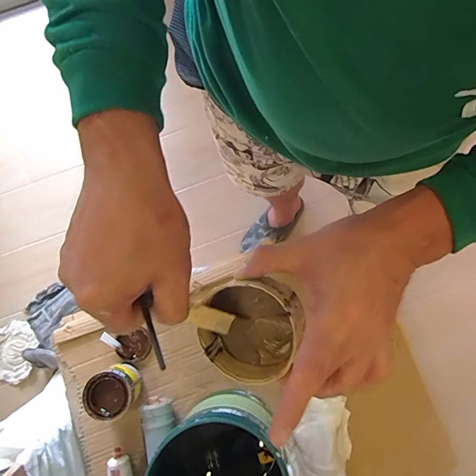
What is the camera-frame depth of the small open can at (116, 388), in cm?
62.7
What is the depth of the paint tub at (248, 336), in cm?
34.5
